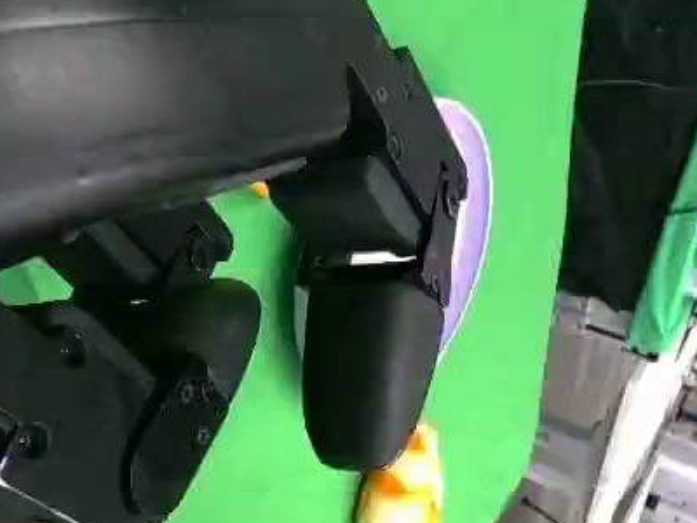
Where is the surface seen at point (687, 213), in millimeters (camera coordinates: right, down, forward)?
(485, -68, 979)

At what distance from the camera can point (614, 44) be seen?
3.120 ft

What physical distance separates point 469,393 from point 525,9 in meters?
0.327

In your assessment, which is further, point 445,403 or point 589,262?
point 589,262

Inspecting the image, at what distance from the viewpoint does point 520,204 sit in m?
0.606

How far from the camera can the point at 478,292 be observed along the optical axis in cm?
57.7

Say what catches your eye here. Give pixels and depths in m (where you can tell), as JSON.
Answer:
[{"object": "plate", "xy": [471, 196]}, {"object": "bun", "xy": [399, 497], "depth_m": 0.480}]

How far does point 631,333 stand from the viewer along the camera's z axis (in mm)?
1078

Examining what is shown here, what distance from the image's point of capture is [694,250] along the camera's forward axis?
3.286 feet

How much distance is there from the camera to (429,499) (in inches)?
19.72

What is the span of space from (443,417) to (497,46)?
1.003 feet

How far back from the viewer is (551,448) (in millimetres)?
1511

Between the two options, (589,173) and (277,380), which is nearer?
(277,380)

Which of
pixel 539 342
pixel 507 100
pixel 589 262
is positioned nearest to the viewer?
pixel 507 100

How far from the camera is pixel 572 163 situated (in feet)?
3.426

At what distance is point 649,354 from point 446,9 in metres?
0.852

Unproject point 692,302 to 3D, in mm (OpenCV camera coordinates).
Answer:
(547, 65, 1075)

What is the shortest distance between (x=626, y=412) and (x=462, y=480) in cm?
71.5
